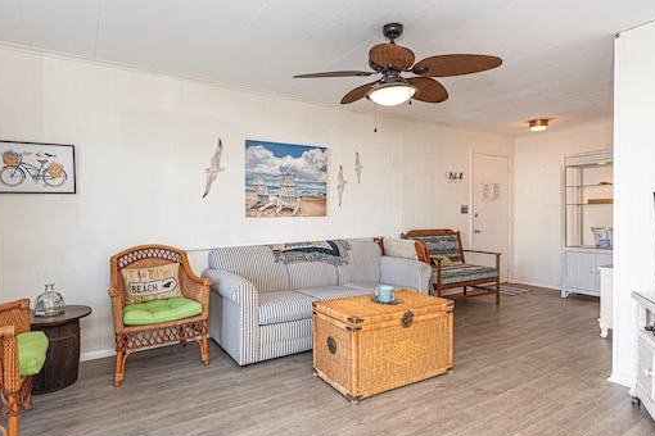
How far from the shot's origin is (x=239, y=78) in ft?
11.8

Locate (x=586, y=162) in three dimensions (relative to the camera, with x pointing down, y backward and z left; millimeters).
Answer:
(-773, -5471, -3551)

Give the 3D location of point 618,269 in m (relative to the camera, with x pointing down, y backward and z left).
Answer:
(0.37, -2.83, -2.05)

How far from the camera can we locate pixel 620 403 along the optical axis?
254cm

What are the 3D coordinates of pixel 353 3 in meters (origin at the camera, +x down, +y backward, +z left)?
(-1.28, -2.29, -0.15)

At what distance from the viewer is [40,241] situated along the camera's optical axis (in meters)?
2.96

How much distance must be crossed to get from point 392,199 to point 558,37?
2.64m

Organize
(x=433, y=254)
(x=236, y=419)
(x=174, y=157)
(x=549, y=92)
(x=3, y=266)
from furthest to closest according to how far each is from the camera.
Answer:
(x=433, y=254), (x=549, y=92), (x=174, y=157), (x=3, y=266), (x=236, y=419)

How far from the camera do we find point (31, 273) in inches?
116

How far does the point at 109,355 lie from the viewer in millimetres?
3258

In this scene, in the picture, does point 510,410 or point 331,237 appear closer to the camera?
point 510,410

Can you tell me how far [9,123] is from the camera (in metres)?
2.83

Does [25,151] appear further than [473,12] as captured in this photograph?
Yes

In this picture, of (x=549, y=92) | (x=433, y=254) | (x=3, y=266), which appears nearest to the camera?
(x=3, y=266)

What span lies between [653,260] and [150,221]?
382cm

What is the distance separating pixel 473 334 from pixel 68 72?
433 cm

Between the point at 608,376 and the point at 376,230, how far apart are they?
2.68m

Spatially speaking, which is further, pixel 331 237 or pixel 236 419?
pixel 331 237

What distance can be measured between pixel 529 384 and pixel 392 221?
2.64 meters

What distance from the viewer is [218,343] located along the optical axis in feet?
11.4

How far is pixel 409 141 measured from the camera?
5.30 m

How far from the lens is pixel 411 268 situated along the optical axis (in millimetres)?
4073

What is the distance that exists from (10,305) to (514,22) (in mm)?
3663
